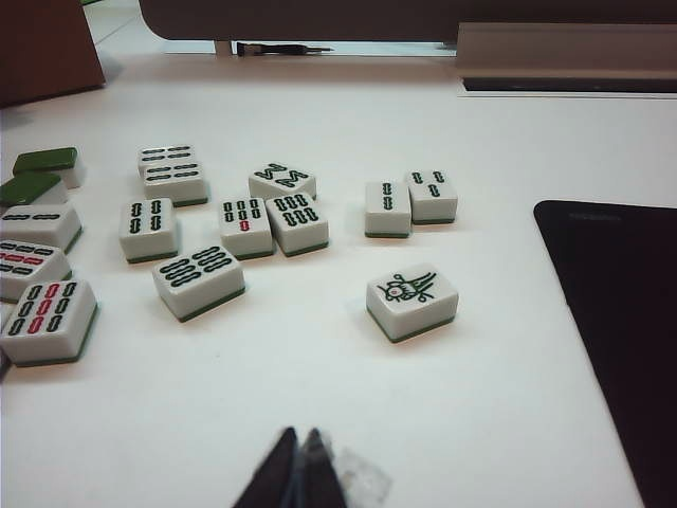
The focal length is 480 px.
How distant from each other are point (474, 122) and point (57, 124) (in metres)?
0.44

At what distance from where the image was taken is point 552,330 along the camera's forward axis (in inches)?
10.85

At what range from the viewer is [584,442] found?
220mm

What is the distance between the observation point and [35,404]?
237mm

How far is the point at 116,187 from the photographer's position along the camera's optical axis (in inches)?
15.95

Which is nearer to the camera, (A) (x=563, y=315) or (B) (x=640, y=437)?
(B) (x=640, y=437)

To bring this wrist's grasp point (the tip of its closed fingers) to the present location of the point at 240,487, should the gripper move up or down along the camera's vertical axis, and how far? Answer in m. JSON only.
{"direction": "down", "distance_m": 0.060}

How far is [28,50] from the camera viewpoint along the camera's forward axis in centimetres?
52.0

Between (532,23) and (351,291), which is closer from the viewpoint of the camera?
(351,291)

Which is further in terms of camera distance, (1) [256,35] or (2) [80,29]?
(1) [256,35]

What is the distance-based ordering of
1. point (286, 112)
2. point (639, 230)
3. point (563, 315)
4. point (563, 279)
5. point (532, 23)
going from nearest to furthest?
point (563, 315) → point (563, 279) → point (639, 230) → point (286, 112) → point (532, 23)

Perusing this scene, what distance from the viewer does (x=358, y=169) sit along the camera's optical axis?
0.43m

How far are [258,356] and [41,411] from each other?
10.6 centimetres

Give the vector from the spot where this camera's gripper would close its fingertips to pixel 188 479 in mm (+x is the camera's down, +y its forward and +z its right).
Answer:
(59, 113, -59)

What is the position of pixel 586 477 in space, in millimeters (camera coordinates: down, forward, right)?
(96, 208, 103)

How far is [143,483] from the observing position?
8.12 inches

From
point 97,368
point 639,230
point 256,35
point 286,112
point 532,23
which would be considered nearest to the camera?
point 97,368

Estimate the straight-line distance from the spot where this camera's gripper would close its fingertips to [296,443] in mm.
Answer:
134

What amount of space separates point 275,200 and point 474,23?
0.43 metres

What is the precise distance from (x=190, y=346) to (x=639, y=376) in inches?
9.34

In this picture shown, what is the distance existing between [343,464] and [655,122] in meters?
0.50

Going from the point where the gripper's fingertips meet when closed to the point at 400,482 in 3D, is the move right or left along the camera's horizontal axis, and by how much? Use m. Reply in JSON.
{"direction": "right", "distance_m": 0.032}

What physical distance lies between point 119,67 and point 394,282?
579 millimetres

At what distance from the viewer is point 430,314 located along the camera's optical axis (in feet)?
0.88

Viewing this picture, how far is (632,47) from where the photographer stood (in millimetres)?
634

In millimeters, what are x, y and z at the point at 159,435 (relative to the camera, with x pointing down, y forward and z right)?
(83, 224, -87)

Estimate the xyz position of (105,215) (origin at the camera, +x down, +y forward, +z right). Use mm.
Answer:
(-31, 372, -187)
